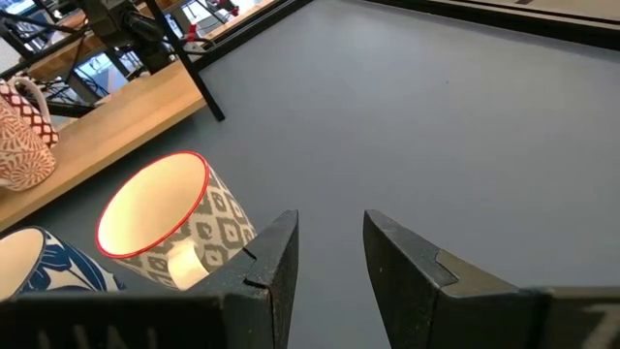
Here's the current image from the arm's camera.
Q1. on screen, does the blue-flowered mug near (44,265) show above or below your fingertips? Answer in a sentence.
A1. In the image, the blue-flowered mug near (44,265) is below the fingertips.

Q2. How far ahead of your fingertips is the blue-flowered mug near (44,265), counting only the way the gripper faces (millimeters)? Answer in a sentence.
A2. Looking down the gripper's axis, the fingertips are behind the blue-flowered mug near (44,265) by 84 millimeters.

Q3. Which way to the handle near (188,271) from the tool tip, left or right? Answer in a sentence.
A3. The handle near (188,271) is positioned to the gripper's left.

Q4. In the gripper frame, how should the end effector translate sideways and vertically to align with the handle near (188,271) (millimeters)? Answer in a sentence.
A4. The sideways and vertical offset from the gripper's axis to the handle near (188,271) is 79 millimeters left and 56 millimeters down.

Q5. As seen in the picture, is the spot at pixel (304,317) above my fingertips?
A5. No.

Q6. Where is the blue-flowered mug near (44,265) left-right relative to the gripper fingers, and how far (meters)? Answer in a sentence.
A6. The horizontal offset in the image from the tool tip to the blue-flowered mug near (44,265) is 0.195 meters left.

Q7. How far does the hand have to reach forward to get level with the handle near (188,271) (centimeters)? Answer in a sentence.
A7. Ignoring sideways offset, the handle near (188,271) is ahead of the fingertips along the gripper's pointing direction by 5.0 centimeters.

